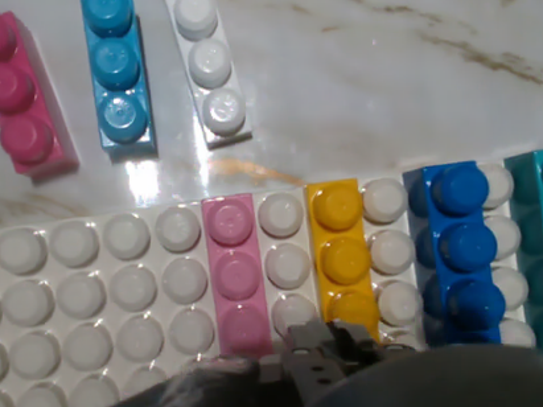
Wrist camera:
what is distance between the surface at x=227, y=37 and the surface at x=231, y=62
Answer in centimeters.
Approximately 4.0cm.
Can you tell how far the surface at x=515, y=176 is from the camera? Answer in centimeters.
Maybe 38.2cm.
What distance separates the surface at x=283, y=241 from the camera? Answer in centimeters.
Around 37.9cm.
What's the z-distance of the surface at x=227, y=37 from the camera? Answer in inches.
Close to 15.8in.
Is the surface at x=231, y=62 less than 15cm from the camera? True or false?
False
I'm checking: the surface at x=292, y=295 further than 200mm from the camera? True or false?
True
